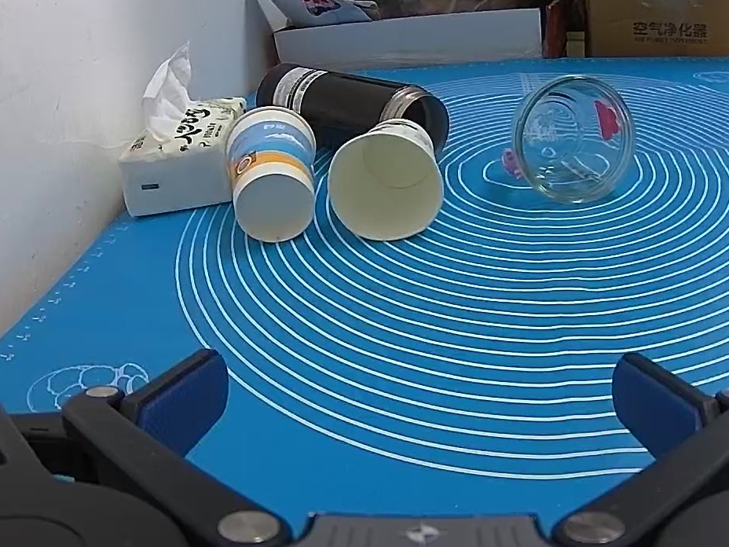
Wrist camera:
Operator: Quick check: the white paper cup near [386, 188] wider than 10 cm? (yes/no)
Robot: No
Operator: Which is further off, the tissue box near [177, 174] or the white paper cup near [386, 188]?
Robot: The tissue box
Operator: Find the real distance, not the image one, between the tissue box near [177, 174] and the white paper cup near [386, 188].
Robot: Approximately 7.0 in
